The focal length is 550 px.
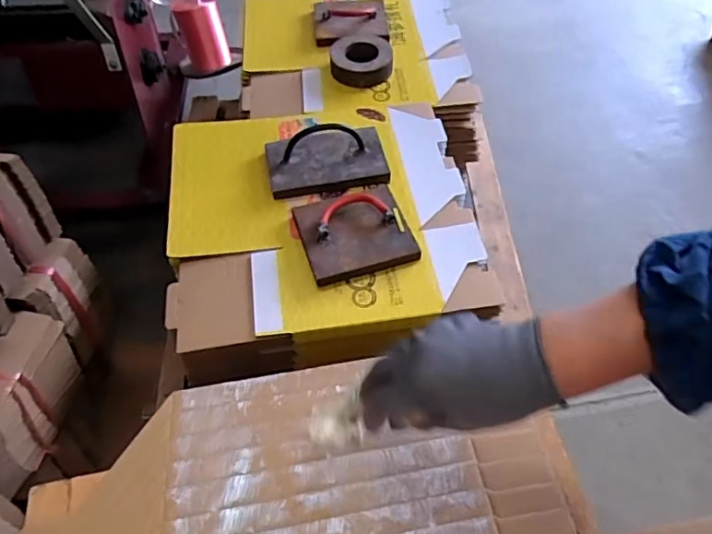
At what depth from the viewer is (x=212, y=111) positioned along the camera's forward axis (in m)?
1.901

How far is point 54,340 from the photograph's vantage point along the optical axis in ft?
3.267

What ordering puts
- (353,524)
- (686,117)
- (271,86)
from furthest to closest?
(686,117)
(271,86)
(353,524)

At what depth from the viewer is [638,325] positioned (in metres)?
0.328

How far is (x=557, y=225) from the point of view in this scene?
5.405 feet

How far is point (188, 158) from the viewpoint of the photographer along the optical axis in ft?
3.923

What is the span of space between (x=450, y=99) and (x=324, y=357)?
2.523 ft

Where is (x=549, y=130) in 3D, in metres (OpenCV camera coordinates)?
(0.689, -0.487, 1.939)

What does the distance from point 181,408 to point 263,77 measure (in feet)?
3.743

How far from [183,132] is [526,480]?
1.072m

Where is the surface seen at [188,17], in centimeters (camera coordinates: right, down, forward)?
(-52.3, -78.2, 174.5)

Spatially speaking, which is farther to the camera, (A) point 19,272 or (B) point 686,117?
(B) point 686,117

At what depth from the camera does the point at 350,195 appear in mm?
1075

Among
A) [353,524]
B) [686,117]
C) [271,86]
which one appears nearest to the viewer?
[353,524]

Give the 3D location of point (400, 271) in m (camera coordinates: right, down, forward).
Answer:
(0.082, 0.008, 1.005)

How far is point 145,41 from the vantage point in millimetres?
1538

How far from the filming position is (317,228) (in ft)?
3.356

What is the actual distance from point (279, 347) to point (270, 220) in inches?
10.57

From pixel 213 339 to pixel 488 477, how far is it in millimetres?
602

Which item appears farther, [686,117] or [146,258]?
[686,117]

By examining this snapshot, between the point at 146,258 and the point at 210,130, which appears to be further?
the point at 146,258

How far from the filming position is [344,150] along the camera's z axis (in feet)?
3.824

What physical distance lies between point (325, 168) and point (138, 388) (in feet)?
2.363
